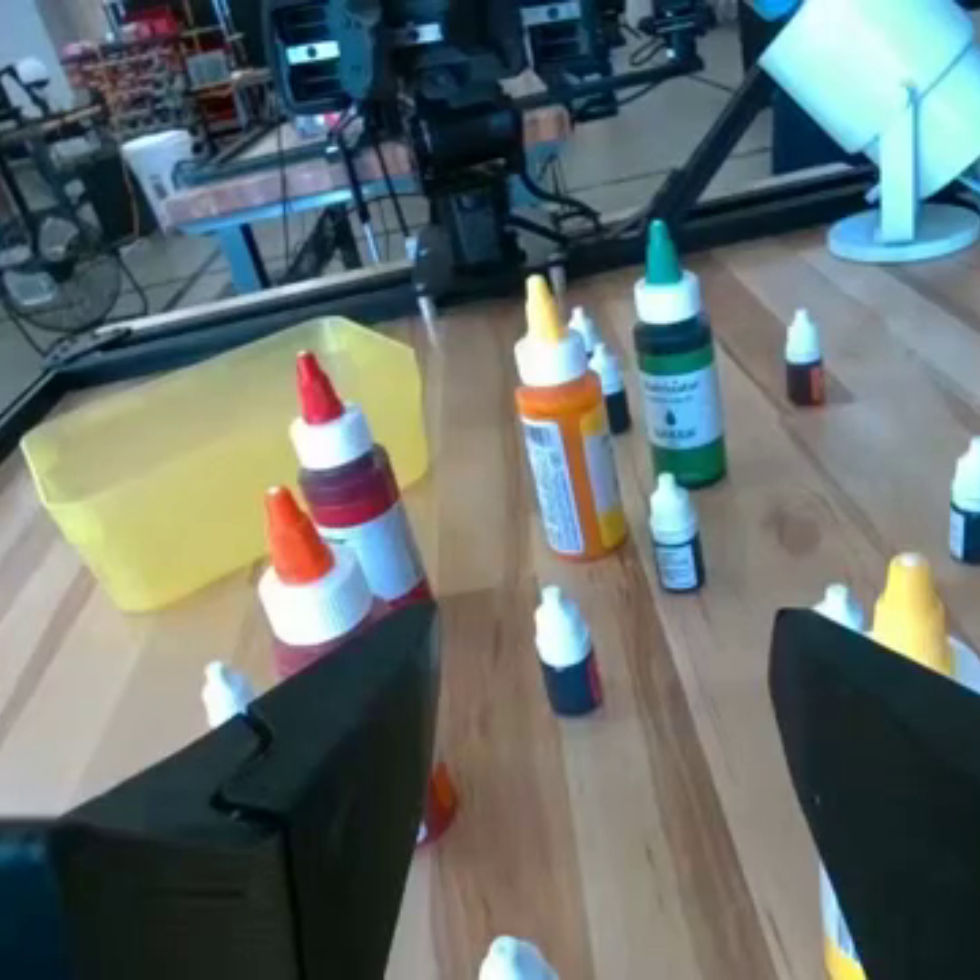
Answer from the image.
To get to the orange bottle near [564, 412] in this view, which way must the taller red bottle near [352, 499] slide, left or right? Format: JSON
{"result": "right"}

What sideways direction in this view does the orange cap near [303, 559] need to be moved for it to be in line with the gripper? Format: JSON
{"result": "right"}

To end up at the orange cap near [303, 559], does the orange bottle near [564, 412] have to move farther from the camera or closer to it? Format: JSON
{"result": "closer"}

